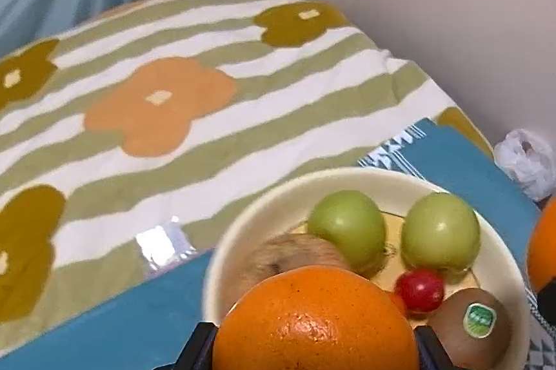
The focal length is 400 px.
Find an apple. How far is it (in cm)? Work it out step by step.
Position in the image: (442, 229)
Endpoints: (438, 269), (445, 192)
Size in pixels = sqrt((445 - 438)^2 + (269 - 192)^2) = 77 px
Physical size: about 5.0 cm
Depth = focal length * physical size / size in pixels = 400 * 5.0 / 77 = 26.0 cm
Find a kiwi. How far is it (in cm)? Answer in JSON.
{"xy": [471, 323], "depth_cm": 20.7}
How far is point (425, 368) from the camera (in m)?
0.097
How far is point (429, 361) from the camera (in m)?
0.097
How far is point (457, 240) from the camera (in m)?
0.237
